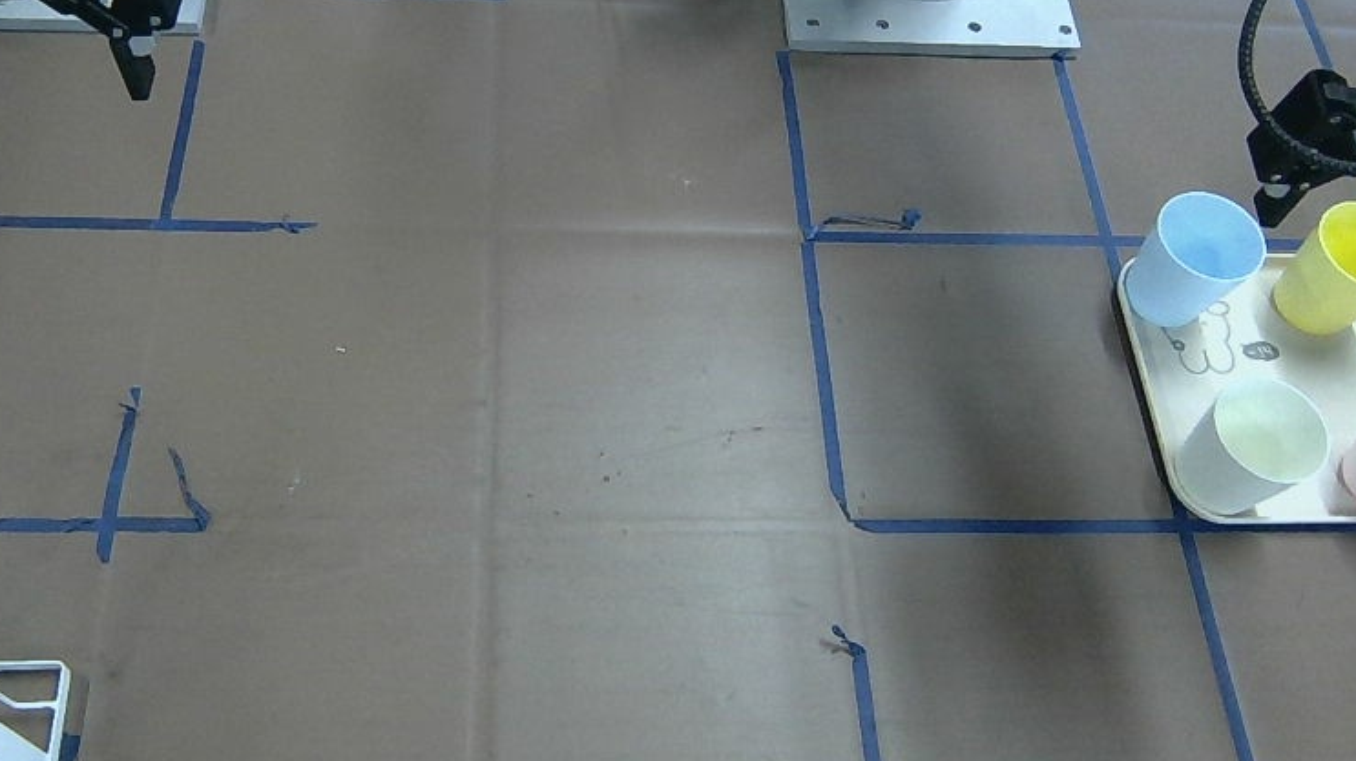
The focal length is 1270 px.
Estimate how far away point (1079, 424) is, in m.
0.914
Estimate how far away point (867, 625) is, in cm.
83.2
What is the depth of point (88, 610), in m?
0.812
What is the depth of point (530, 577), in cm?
83.7
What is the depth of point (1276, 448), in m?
0.861
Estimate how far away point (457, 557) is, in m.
0.839
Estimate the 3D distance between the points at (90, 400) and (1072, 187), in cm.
76.8
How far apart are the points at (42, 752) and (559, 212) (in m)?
0.511
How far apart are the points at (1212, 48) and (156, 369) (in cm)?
91.2
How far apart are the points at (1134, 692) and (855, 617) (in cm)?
18.4
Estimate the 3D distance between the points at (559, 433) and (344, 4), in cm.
43.9
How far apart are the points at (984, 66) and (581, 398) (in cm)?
47.3
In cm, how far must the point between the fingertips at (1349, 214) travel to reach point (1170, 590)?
29.0
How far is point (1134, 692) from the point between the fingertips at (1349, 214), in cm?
33.0
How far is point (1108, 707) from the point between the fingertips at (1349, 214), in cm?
33.7
